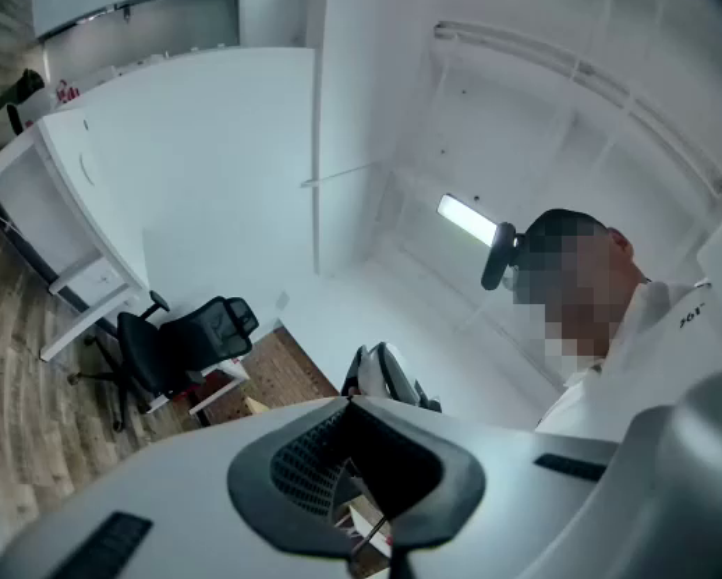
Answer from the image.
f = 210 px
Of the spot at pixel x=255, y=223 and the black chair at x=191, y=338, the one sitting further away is the spot at pixel x=255, y=223.
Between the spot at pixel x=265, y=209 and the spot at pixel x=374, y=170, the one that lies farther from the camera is the spot at pixel x=374, y=170.
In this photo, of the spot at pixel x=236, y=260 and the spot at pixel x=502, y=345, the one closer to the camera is the spot at pixel x=236, y=260.
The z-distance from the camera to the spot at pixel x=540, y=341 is 7.1 feet.
